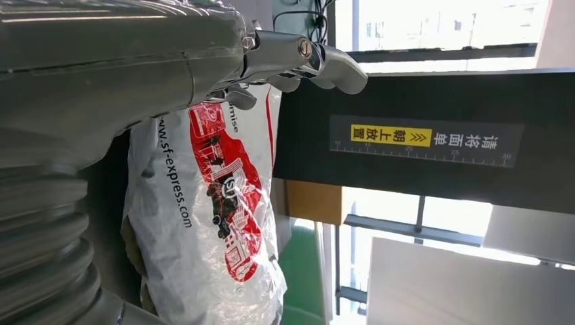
**Question:** Estimate depth: the point at (498,104). [centimeters]
**Answer:** 28.2

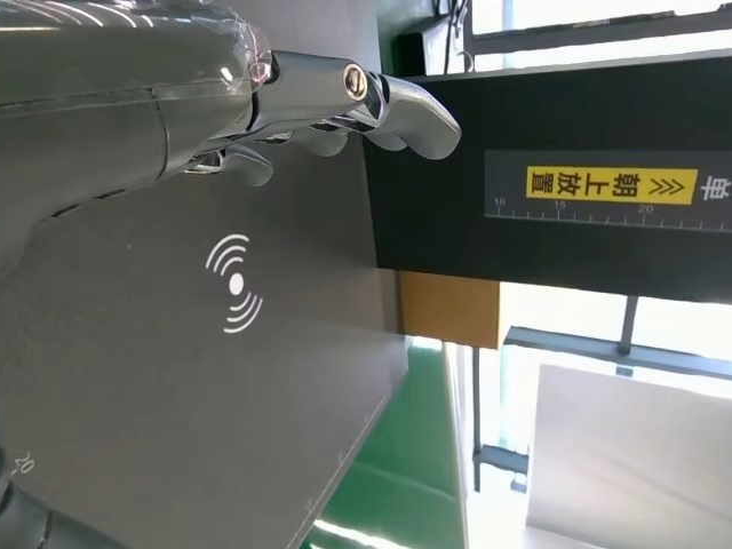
**Question:** Estimate depth: the point at (682,114). [centimeters]
**Answer:** 27.5

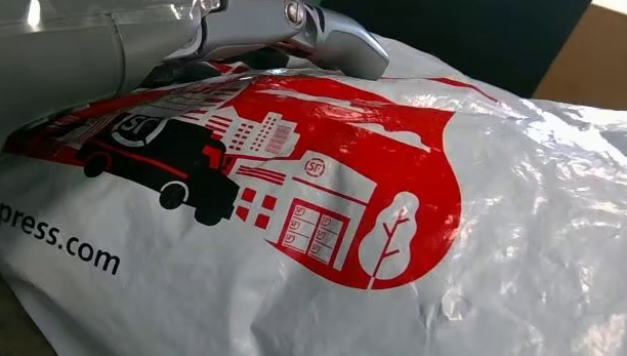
**Question:** Estimate depth: the point at (485,47). [centimeters]
**Answer:** 27.4

